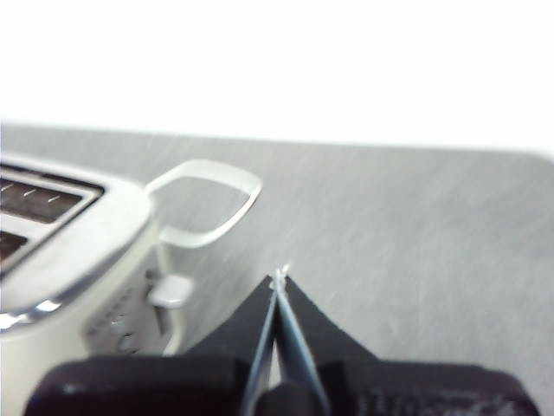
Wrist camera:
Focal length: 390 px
what is distance of the button located at (171,290) to the camera
(A) 52.8 cm (B) 29.8 cm

B

Does point (456,22) lie beyond 100 cm of the camera?
(A) No (B) Yes

A

Point (119,127) — depth?
(A) 151.2 cm (B) 79.8 cm

B

what depth is point (293,130) at
(A) 49.6 cm (B) 75.3 cm

B

